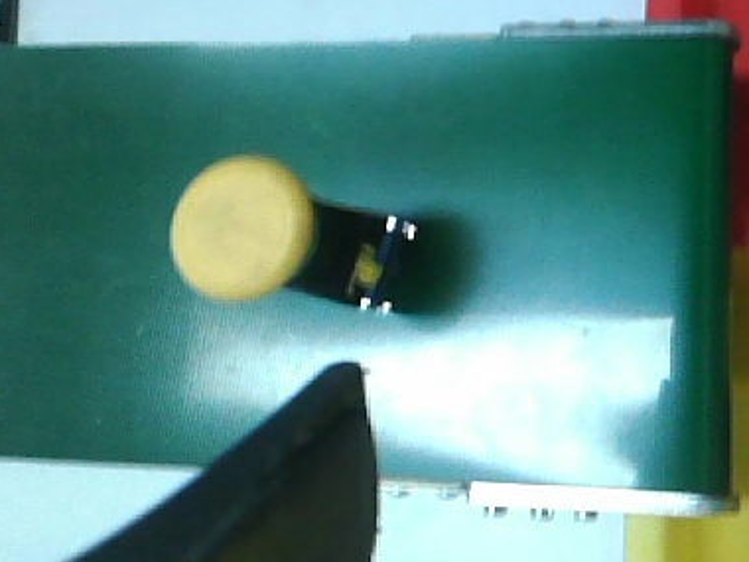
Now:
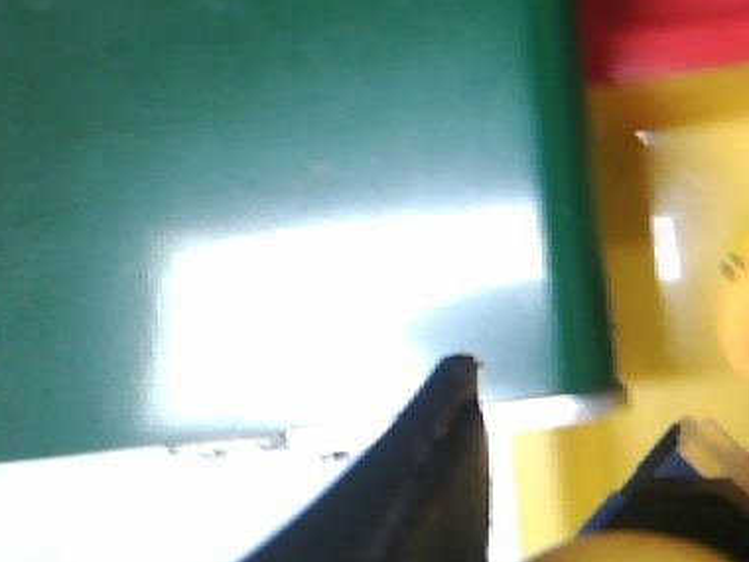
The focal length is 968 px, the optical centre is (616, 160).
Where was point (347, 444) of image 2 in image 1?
[507, 502]
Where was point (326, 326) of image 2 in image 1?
[506, 410]
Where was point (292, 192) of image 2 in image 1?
[495, 301]
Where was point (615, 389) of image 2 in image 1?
[728, 495]
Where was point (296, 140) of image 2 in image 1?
[504, 262]
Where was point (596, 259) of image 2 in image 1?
[723, 390]
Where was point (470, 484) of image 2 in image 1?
on the gripper
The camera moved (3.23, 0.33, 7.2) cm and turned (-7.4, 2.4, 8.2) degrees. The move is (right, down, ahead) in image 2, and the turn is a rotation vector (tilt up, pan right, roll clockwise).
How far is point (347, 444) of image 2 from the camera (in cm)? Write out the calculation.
Same point in image 1: (507, 502)
Lens distortion: small
Without the rotation = (507, 502) rotated by (7.4, -2.4, -8.2) degrees = (510, 383)
Shift in x = 510 - 347 = 163 px
Pixels from centre = 510 - 616 = -106 px
Depth = (focal length * move right - pixels from centre * move ahead) / shift = (968 * 3.23 - (-106) * 7.2) / 163 = (3126.64 - (-763.2)) / 163 = 3889.84 / 163 = 23.9 cm
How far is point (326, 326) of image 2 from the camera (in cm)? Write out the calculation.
Same point in image 1: (506, 410)
Lens distortion: small
Without the rotation = (506, 410) rotated by (7.4, -2.4, -8.2) degrees = (495, 297)
Shift in x = 495 - 326 = 169 px
Pixels from centre = 495 - 616 = -121 px
Depth = (focal length * move right - pixels from centre * move ahead) / shift = (968 * 3.23 - (-121) * 7.2) / 169 = (3126.64 - (-871.2)) / 169 = 3997.84 / 169 = 23.7 cm
